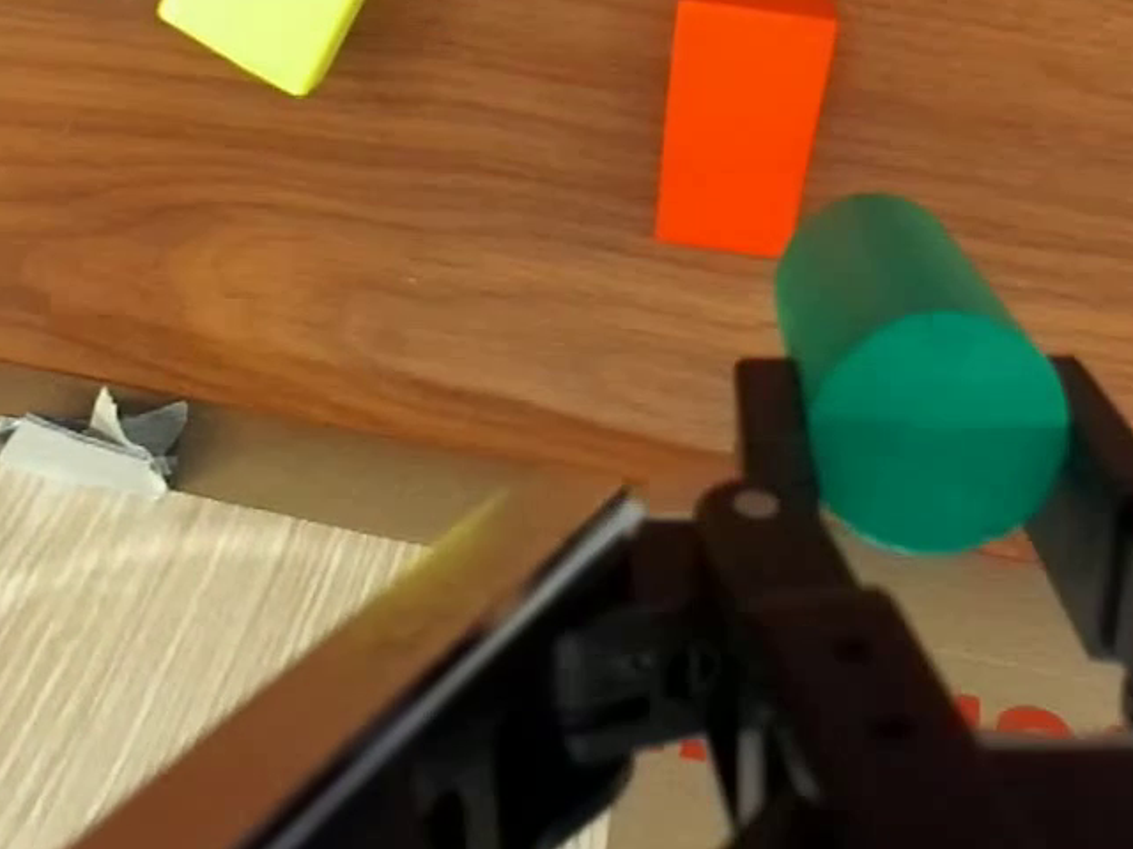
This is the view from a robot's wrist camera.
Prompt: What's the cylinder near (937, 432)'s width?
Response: 27 mm.

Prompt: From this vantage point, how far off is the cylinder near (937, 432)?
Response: 147 mm.

